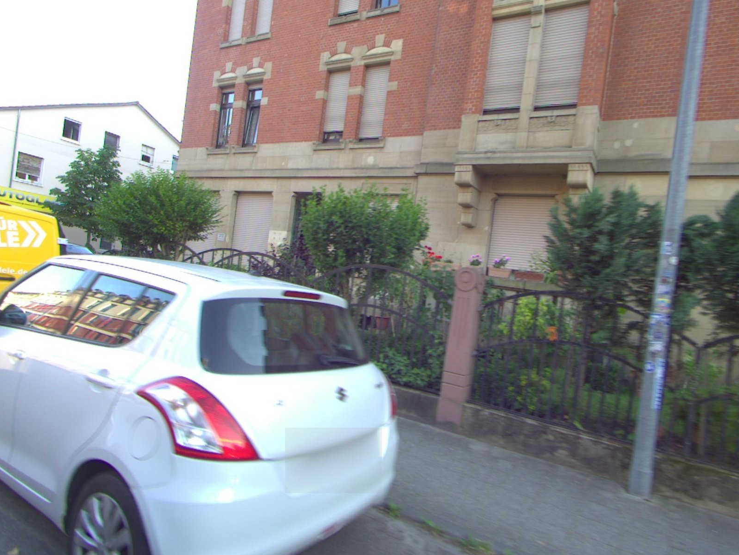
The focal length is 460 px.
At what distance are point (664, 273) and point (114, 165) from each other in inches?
1236

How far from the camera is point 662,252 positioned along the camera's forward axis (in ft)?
13.9

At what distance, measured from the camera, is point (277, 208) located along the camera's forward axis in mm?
14706

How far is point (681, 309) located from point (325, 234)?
3.98 metres

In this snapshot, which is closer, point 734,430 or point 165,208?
point 734,430

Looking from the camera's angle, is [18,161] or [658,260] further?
[18,161]

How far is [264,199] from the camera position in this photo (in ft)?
50.3

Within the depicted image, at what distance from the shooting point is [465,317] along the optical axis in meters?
4.89

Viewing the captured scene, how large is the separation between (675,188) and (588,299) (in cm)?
117

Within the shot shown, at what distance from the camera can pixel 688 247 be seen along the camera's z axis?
14.1 feet

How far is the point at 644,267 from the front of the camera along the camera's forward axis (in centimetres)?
422

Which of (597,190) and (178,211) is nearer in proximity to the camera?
(597,190)

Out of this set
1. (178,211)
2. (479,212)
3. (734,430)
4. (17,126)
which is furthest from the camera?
(17,126)

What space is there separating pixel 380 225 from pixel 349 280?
2.93ft

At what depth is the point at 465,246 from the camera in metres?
11.0

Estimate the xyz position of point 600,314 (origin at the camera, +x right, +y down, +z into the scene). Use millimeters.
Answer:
(2439, 380, 4776)

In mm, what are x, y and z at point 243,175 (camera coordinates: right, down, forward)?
(-4210, -3270, 15487)

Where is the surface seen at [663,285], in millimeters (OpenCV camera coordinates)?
(2543, 67, 3906)

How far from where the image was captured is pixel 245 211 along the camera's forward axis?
1579 centimetres

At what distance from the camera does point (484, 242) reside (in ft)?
35.4

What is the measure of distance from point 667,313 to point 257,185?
13.4m

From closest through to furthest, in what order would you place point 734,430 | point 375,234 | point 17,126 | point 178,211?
point 734,430, point 375,234, point 178,211, point 17,126

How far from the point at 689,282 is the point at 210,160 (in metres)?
15.6
